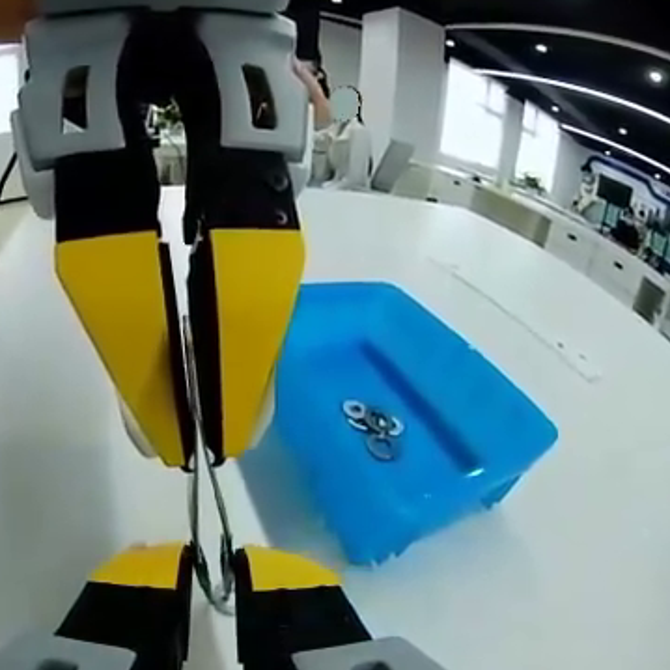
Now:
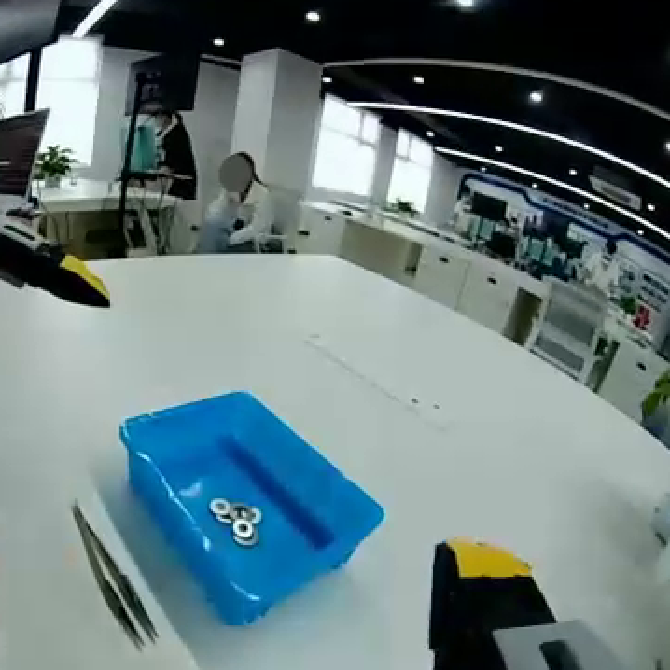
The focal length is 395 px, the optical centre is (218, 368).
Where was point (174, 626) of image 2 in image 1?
hidden
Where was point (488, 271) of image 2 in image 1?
[614, 255]
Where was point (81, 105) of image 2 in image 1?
hidden
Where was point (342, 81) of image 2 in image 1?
[466, 45]
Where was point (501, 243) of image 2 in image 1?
[625, 233]
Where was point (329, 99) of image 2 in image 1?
[454, 64]
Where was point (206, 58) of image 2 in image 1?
[325, 16]
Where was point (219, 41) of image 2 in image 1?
out of view
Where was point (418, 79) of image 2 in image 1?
[541, 48]
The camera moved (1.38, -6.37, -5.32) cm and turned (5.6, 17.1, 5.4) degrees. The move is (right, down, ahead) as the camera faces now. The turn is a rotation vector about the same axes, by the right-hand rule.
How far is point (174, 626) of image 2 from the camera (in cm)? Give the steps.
In image 1: hidden, so can't triangulate
Estimated depth ≈ 20.3 cm
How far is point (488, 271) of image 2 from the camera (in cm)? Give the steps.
In image 1: (614, 255)
Lens distortion: too large to triangulate
Estimated depth ≈ 204.1 cm
